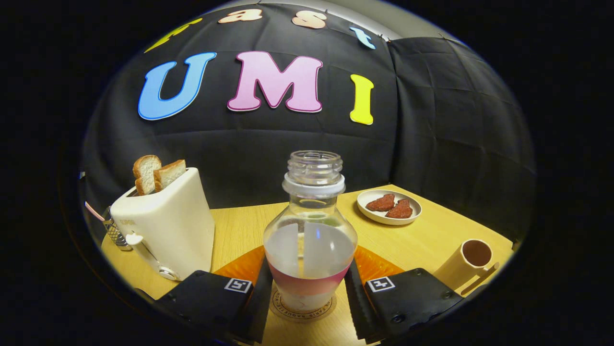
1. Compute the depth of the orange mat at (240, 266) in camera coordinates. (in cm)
9.0 cm.
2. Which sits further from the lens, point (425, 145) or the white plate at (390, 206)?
Point (425, 145).
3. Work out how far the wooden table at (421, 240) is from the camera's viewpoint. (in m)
0.275 m.
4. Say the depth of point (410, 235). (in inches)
11.8 in.
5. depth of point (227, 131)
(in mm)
417 mm.
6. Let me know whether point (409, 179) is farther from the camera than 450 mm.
Yes.
